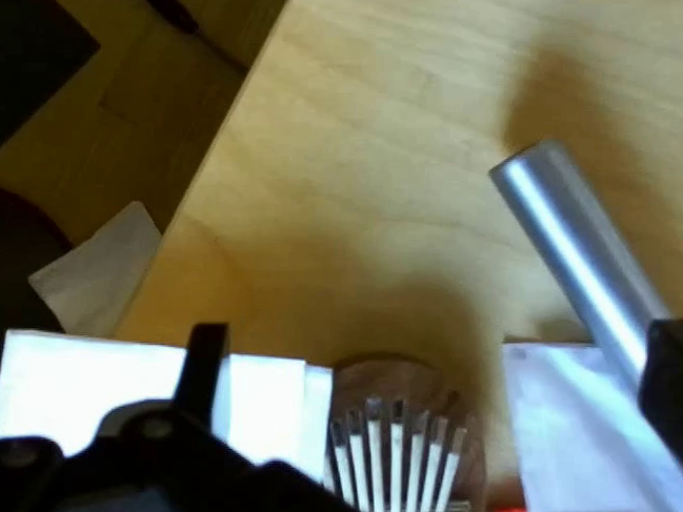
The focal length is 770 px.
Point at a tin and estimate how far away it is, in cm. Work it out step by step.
Position in the image: (401, 437)
Endpoints: (328, 436), (480, 444)
Span in the image = sqrt((480 - 328)**2 + (444 - 436)**2) = 152 px
True span ~ 4.0 cm
Depth = focal length * true span / span in the image = 770 * 4.0 / 152 = 20.3 cm
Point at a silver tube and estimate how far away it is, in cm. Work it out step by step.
Position in the image: (578, 248)
Endpoints: (560, 284), (625, 243)
Span in the image = sqrt((625 - 560)**2 + (284 - 243)**2) = 77 px
True span ~ 2.0 cm
Depth = focal length * true span / span in the image = 770 * 2.0 / 77 = 20.0 cm
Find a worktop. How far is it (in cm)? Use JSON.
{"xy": [669, 7], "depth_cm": 22.8}
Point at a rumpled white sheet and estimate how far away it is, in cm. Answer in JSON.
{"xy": [555, 437], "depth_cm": 20.7}
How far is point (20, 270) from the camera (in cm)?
94.4
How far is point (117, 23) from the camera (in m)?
1.000
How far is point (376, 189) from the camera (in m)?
0.222
